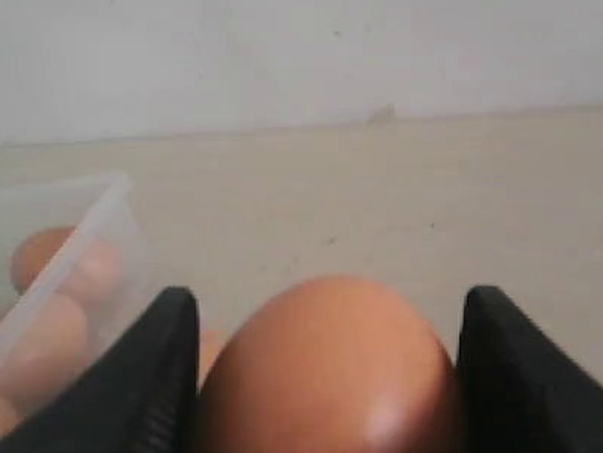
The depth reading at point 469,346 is 11 centimetres.
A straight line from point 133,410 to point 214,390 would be 2 centimetres long.
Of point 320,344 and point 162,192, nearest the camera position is point 320,344.
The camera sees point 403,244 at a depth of 36 centimetres.
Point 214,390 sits 11 centimetres from the camera.
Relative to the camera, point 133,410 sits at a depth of 9 centimetres.
